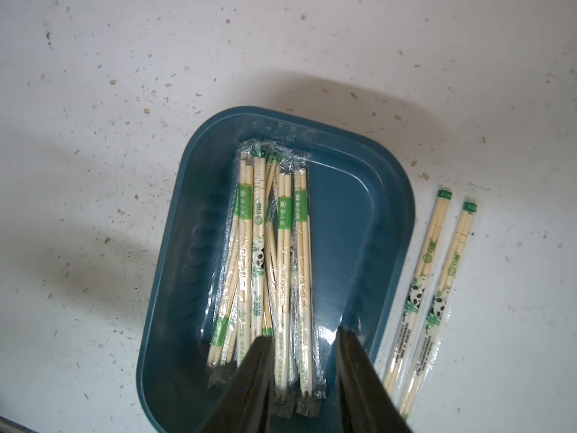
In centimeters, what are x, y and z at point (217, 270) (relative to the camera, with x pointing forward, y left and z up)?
(24.3, 6.9, -4.9)

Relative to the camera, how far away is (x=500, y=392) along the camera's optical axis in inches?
8.32

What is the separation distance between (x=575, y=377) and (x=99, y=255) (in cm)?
45.8

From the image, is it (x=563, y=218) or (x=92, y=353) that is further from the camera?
(x=92, y=353)

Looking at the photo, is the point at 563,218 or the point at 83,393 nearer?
the point at 563,218

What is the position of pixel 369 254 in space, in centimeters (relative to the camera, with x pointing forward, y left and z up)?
(20.9, -7.1, -3.0)

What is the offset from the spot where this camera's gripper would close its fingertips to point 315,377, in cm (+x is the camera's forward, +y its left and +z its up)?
(13.8, -2.1, -9.5)

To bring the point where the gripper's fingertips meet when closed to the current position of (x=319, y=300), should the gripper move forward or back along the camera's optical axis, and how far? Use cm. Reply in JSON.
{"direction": "forward", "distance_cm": 13.4}

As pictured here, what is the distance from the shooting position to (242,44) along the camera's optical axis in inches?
8.78

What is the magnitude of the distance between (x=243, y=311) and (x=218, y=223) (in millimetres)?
81

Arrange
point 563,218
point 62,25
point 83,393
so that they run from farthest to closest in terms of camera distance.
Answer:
point 83,393 > point 62,25 > point 563,218

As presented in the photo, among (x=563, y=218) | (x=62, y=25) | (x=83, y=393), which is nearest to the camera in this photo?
(x=563, y=218)

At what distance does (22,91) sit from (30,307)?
8.25 inches

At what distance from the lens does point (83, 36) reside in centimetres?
24.5

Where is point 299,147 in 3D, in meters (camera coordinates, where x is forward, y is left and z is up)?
(0.208, -0.010, 0.055)

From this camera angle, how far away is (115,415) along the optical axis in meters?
0.268

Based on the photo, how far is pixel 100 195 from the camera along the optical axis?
25.4 centimetres

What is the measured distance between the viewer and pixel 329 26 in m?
0.211

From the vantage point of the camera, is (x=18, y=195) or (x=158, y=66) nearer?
(x=158, y=66)

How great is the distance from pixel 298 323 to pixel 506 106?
0.255 m

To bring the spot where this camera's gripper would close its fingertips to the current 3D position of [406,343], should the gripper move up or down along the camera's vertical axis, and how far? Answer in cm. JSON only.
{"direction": "down", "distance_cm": 6.0}

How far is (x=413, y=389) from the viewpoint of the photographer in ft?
0.729

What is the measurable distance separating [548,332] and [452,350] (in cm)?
8.2

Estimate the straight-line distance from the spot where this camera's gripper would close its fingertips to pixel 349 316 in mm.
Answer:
137

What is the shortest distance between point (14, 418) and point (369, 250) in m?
0.420

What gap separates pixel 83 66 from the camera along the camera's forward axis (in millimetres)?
247

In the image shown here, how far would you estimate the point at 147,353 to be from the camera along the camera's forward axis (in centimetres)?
19.9
